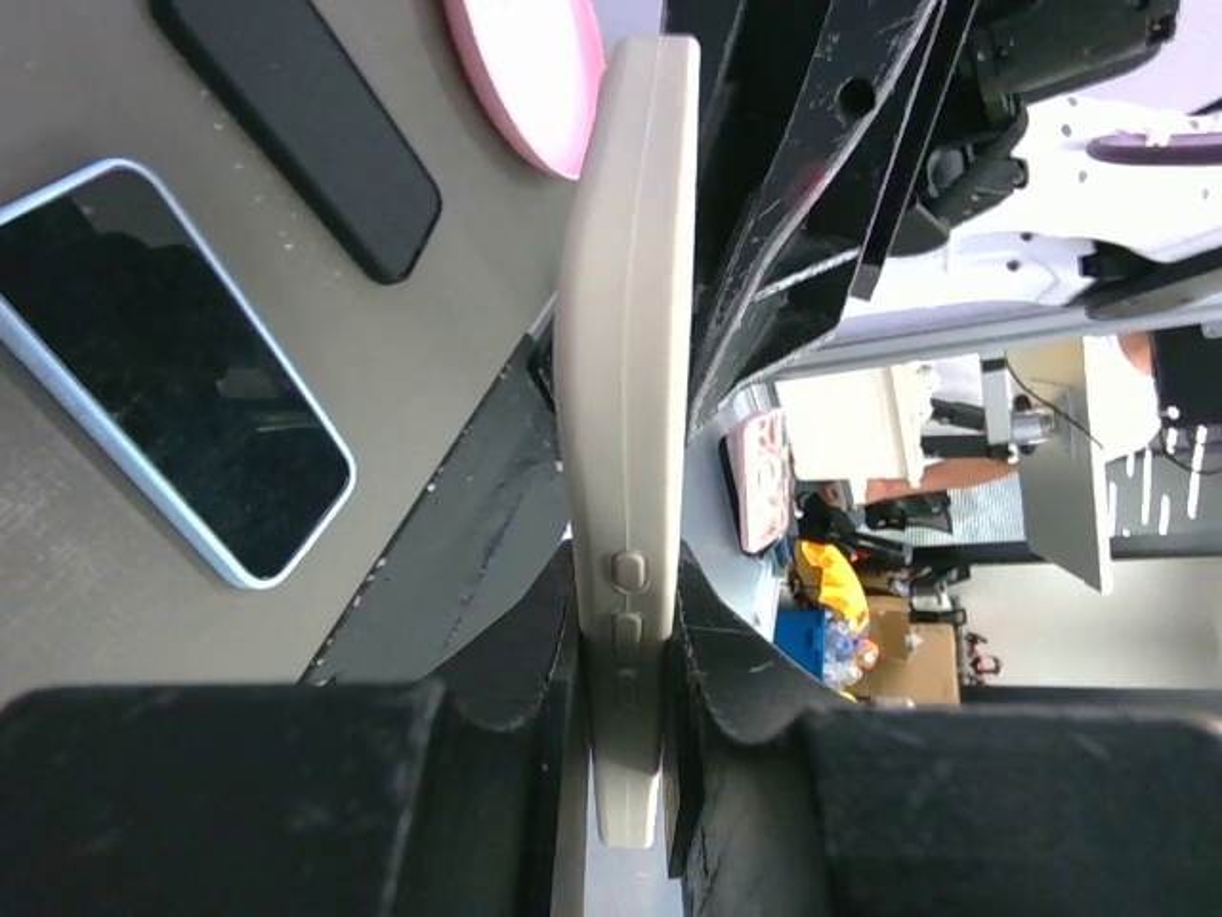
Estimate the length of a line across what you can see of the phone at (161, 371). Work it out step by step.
Actual size ≈ 15.1 cm
Opposite edges: (34, 193), (297, 563)
Size in pixels = sqrt((297 - 34)^2 + (563 - 193)^2) = 454 px
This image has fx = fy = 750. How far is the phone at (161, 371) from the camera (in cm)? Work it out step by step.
Distance from the camera = focal length * actual size / size in pixels = 750 * 15.1 / 454 = 24.9 cm
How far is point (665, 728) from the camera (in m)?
0.102
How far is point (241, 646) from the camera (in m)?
0.286
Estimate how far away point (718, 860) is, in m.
0.063
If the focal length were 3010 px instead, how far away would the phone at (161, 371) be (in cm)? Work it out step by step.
Distance from the camera = focal length * actual size / size in pixels = 3010 * 15.1 / 454 = 100.1 cm
